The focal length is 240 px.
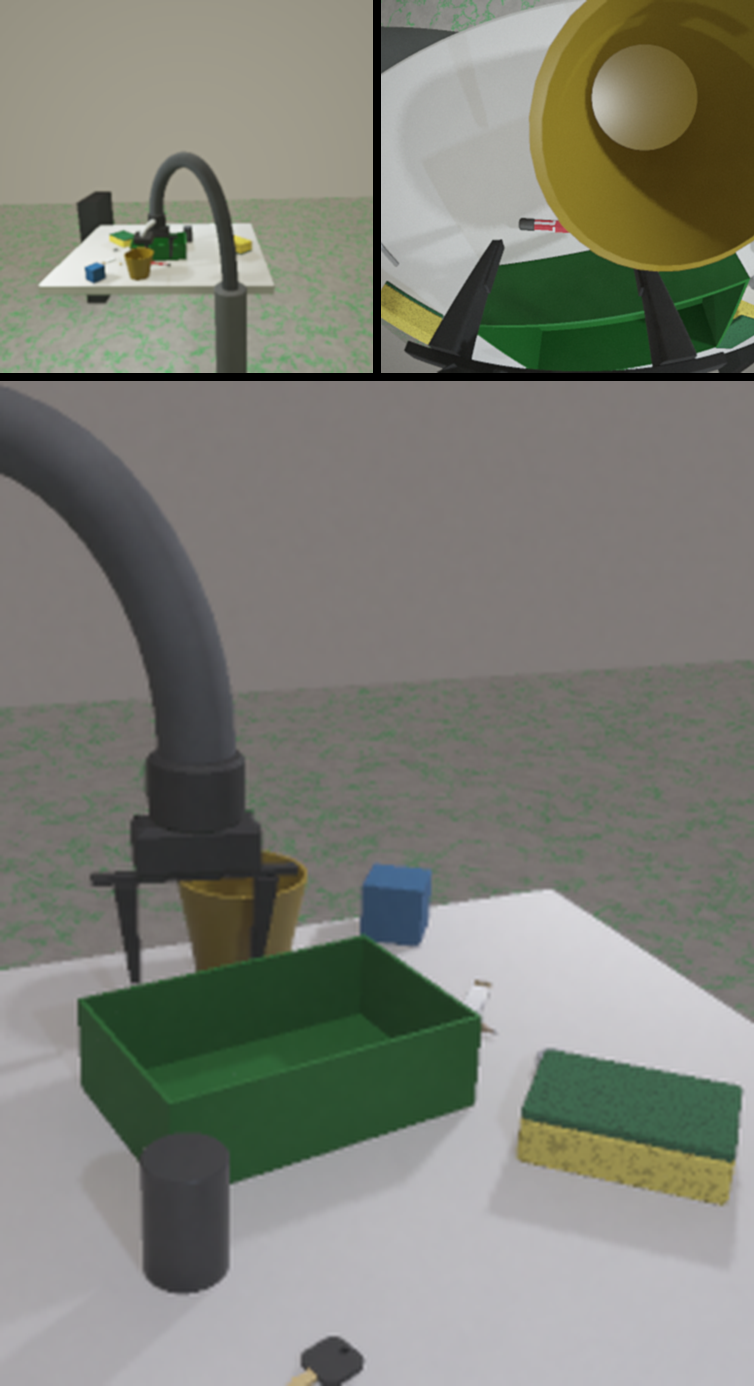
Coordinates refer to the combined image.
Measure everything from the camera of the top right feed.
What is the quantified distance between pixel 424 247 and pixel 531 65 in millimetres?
185

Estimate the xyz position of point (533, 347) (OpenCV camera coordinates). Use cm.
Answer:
(-3.9, 17.7, 21.7)

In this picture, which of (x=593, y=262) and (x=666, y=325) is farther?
(x=593, y=262)

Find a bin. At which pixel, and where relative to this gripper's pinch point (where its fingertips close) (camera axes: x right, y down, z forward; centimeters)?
(597, 298), offset (1.9, 3.8, 0.7)

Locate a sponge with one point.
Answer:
(744, 325)

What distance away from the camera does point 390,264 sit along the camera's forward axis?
217 millimetres

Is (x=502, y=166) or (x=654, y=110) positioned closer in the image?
(x=654, y=110)

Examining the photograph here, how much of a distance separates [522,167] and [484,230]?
65 millimetres

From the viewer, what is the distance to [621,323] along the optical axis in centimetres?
22.6

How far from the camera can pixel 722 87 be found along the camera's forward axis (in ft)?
0.277

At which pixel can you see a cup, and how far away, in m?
(674, 126), 0.118 m

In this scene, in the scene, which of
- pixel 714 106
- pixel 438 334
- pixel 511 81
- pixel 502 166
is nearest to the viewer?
pixel 438 334

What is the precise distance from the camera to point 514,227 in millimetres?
167

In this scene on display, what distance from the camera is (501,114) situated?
12.5 centimetres

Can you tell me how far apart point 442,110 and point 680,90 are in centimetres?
13.7

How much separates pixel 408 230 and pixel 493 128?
13.7 centimetres

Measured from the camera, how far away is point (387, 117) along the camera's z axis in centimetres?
12.7

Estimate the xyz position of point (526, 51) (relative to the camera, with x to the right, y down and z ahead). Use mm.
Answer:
(-22, -70, 107)

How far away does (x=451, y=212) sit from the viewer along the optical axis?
0.541 feet

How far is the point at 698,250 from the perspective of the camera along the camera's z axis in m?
0.074
